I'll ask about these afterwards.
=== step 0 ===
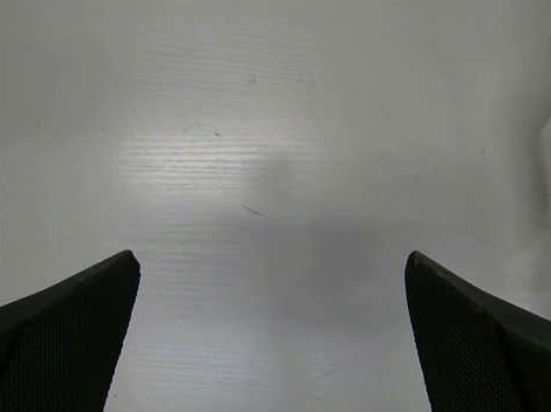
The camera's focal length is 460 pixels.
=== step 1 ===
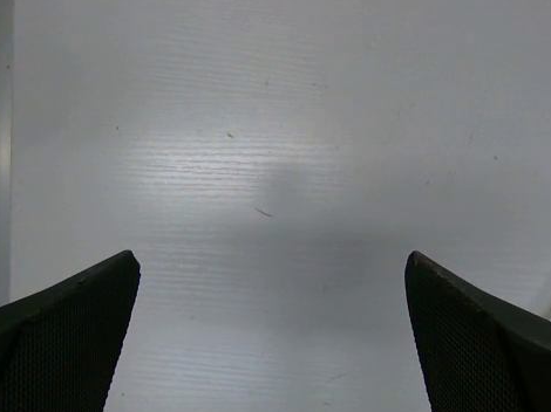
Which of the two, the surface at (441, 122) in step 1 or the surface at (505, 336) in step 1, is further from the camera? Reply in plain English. For the surface at (441, 122) in step 1 versus the surface at (505, 336) in step 1, the deeper object is the surface at (441, 122) in step 1.
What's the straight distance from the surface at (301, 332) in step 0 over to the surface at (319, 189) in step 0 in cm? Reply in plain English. The distance of the surface at (301, 332) in step 0 from the surface at (319, 189) in step 0 is about 10.1 cm.
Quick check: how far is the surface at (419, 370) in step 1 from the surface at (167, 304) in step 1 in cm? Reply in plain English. The distance from the surface at (419, 370) in step 1 to the surface at (167, 304) in step 1 is 18.3 cm.
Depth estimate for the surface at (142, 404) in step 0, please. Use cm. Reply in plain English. The z-distance from the camera to the surface at (142, 404) in step 0 is 32.4 cm.
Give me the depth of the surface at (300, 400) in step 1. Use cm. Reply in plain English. The estimated depth of the surface at (300, 400) in step 1 from the camera is 32.3 cm.
